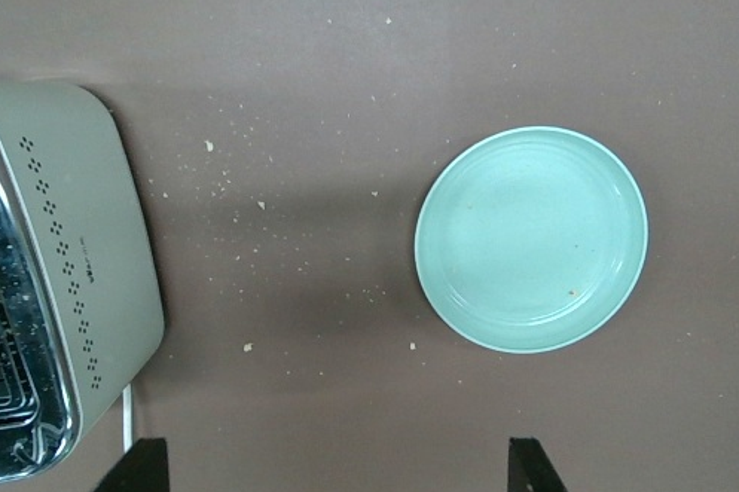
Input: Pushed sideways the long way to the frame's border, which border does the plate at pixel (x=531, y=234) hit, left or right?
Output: left
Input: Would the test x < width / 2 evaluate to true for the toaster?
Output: yes
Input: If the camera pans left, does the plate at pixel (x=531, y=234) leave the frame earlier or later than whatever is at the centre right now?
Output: earlier
